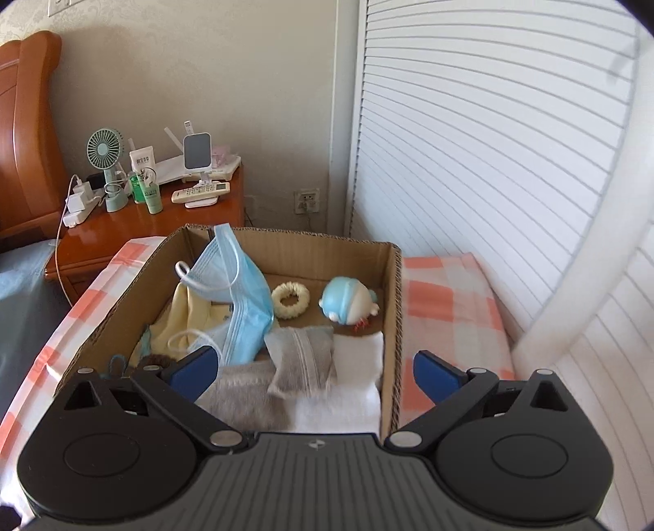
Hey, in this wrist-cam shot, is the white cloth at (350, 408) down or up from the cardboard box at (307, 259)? down
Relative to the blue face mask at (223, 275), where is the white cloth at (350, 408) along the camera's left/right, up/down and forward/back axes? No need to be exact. right 10cm, down 10cm and back 3cm
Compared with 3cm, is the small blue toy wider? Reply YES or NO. YES
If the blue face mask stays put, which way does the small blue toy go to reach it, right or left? left
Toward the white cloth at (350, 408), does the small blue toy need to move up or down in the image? down
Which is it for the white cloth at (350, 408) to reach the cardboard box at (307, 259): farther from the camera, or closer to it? farther
